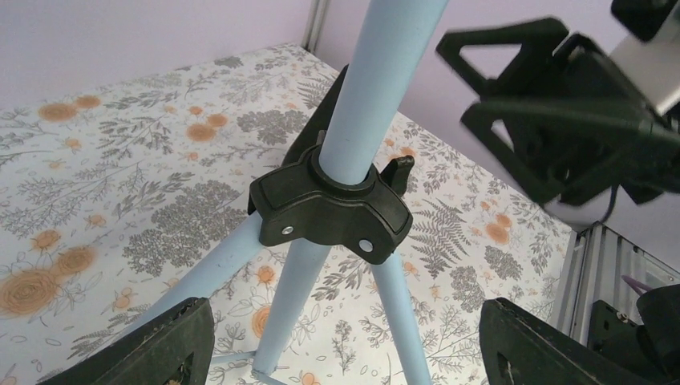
* **tool tip to the stand leg at (388, 273):** 0.052 m
